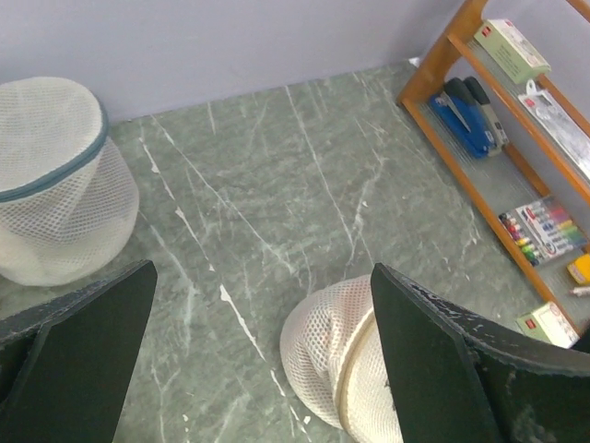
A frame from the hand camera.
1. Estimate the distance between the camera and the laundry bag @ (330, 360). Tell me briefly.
35.2 centimetres or so.
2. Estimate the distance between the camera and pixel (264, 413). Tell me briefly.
41.5 centimetres or so.
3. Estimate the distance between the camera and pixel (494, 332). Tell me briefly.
8.5 centimetres or so.
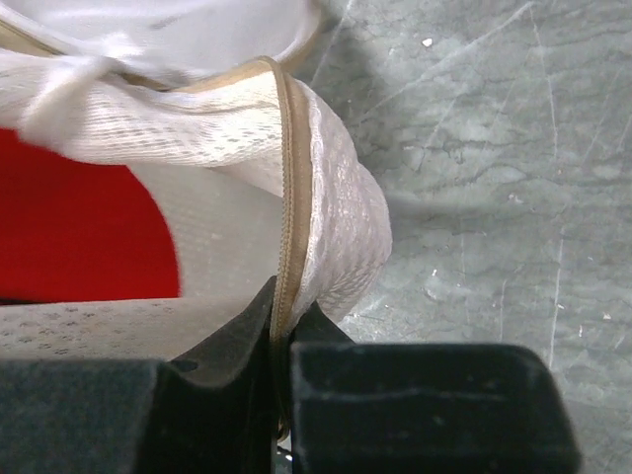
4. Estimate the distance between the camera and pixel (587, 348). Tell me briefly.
19.7 centimetres or so.
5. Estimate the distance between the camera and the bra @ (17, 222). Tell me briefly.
19.8 centimetres or so.
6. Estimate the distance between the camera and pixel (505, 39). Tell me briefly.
19.7 centimetres or so.
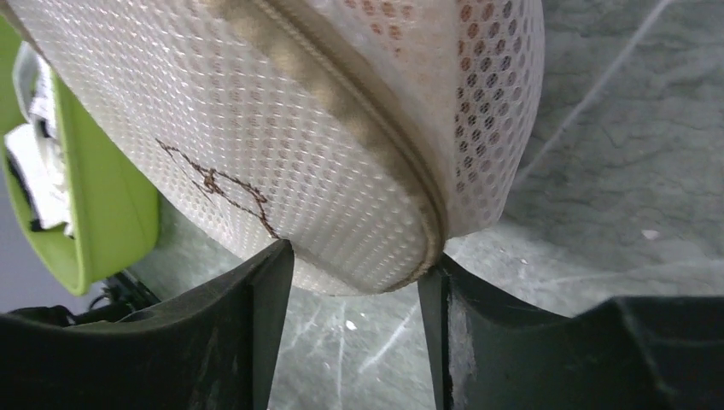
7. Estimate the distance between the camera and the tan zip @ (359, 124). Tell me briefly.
7.2 centimetres or so.
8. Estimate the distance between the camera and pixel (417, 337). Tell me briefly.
21.0 centimetres or so.
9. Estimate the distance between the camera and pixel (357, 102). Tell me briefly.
7.0 centimetres or so.
